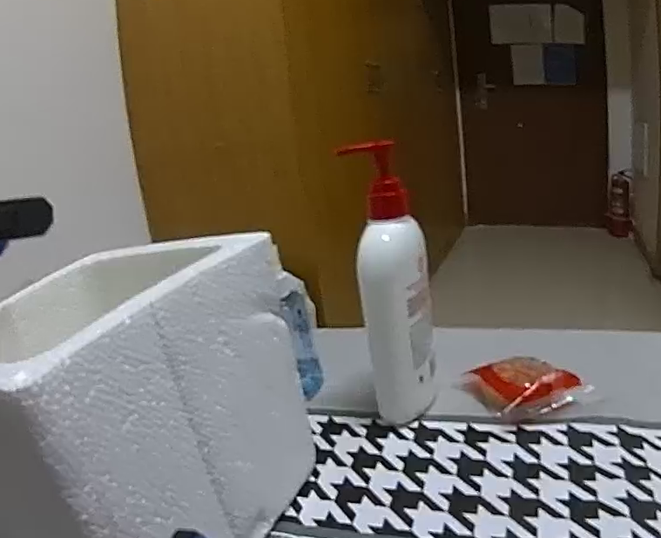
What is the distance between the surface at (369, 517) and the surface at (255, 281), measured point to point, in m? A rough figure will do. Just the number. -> 0.15
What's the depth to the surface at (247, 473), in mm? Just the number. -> 272
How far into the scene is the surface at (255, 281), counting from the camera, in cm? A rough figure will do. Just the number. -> 29
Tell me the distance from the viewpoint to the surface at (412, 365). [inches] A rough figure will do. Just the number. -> 14
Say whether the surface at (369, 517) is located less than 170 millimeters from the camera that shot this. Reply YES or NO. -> NO
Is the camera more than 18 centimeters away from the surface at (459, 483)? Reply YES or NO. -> YES
